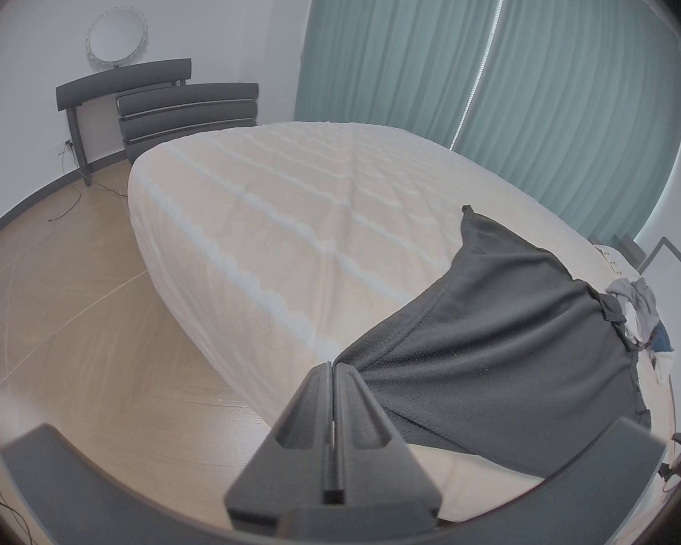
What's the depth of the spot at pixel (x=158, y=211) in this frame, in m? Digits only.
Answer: 0.202
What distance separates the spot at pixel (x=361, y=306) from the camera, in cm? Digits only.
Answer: 15.9
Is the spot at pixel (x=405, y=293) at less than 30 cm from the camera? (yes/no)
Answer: Yes.
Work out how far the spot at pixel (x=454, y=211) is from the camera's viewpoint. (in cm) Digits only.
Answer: 32.7
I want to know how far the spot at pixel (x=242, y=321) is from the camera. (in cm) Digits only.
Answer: 14.9
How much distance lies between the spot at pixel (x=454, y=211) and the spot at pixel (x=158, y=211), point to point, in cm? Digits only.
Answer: 45.1
